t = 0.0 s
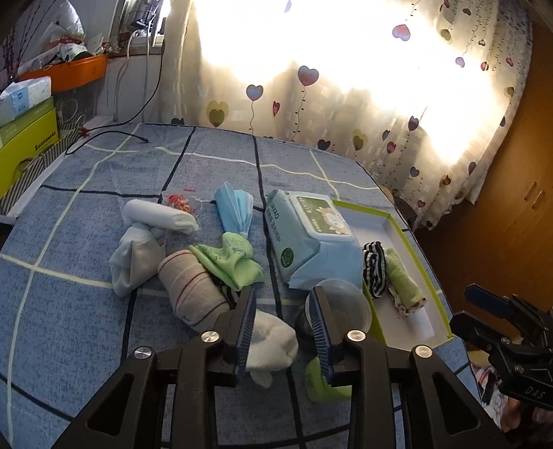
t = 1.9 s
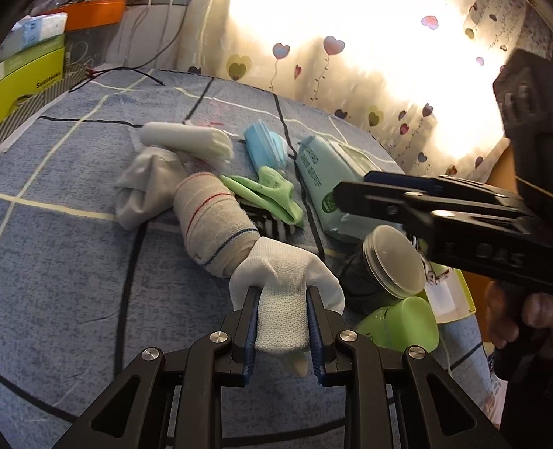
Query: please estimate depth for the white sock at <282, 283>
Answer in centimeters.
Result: 10 cm
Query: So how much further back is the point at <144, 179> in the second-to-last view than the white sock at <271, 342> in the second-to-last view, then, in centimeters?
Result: 16 cm
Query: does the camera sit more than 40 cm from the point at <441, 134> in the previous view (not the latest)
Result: yes
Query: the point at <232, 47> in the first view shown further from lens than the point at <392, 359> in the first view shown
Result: yes
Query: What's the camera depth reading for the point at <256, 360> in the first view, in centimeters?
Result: 16 cm
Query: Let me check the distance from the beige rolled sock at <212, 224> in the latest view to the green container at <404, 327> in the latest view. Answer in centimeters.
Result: 15 cm
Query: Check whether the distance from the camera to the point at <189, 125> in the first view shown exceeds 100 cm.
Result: no
